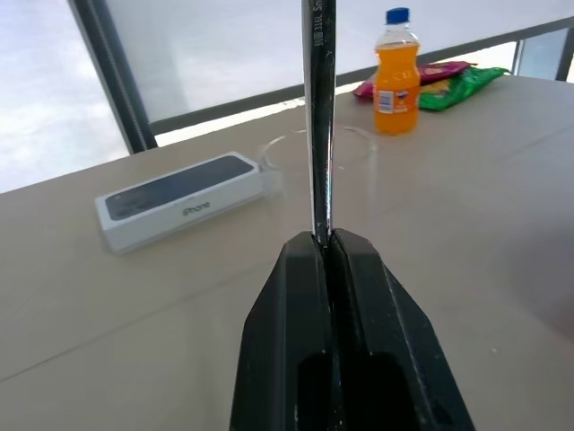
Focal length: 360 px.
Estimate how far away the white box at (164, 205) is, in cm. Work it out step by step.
True size ≈ 16.5 cm
Endpoints: (102, 227), (259, 173)
Size in pixels = √((259 - 102)² + (227 - 173)²) = 166 px
Depth = focal length · true size / size in pixels = 360 · 16.5 / 166 = 35.8 cm
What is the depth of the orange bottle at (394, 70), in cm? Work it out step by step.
True size ≈ 5.3 cm
Endpoints: (378, 70), (418, 72)
Size in pixels = √((418 - 378)² + (72 - 70)²) = 40 px
Depth = focal length · true size / size in pixels = 360 · 5.3 / 40 = 47.7 cm
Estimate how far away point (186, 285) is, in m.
0.292
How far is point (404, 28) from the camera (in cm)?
44.5
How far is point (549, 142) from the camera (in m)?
0.414
